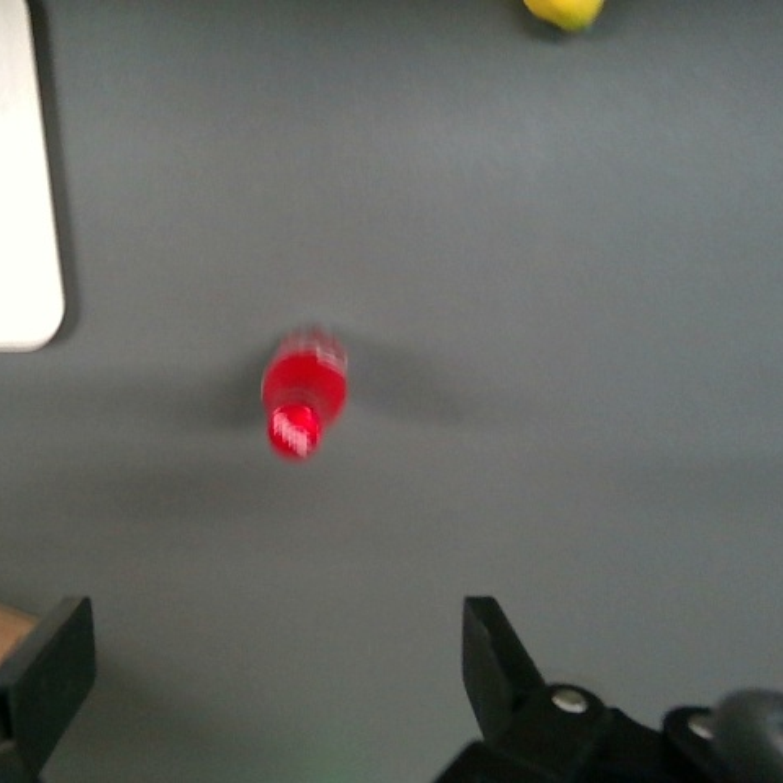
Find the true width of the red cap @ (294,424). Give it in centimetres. About 2.7 centimetres, judging by the image.
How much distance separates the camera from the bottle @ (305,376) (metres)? Looks like 0.374 metres.
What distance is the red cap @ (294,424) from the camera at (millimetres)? 324 millimetres, roughly.
